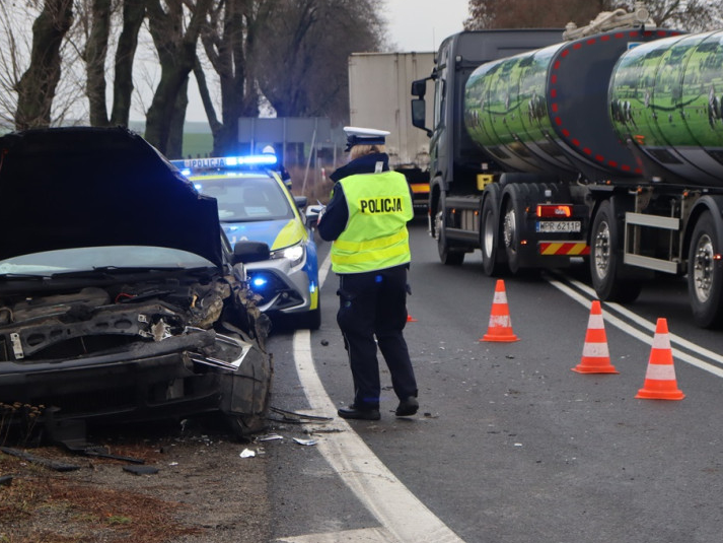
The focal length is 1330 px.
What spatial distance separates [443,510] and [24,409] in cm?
229

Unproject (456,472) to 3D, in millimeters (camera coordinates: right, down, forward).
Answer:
(499, 1052, 6985)

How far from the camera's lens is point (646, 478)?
269 inches

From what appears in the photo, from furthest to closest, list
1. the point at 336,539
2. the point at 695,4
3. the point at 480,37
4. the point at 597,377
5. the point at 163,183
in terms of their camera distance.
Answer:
the point at 695,4
the point at 480,37
the point at 597,377
the point at 163,183
the point at 336,539

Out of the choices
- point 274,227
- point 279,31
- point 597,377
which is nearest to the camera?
point 597,377

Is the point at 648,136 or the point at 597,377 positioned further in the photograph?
the point at 648,136

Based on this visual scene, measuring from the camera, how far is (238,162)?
14664mm

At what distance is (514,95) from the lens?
17.8 m

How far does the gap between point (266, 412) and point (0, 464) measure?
1.68 m

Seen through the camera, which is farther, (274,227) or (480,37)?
(480,37)

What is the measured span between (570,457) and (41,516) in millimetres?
3030

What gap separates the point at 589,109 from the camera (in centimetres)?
1645

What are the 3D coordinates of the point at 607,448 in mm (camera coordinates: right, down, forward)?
(1401, 1004, 7603)

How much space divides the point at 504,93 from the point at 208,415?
11.5 m

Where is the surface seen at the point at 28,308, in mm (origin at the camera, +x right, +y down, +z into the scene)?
(-1912, 210, 7580)

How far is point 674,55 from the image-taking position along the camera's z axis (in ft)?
43.8

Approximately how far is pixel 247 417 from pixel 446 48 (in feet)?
48.0

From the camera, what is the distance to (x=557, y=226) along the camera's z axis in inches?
686

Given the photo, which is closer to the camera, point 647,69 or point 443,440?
point 443,440

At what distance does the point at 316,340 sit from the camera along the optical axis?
40.5 feet

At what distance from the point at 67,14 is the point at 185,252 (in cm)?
1162

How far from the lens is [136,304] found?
7584mm

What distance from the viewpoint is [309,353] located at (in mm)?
11441
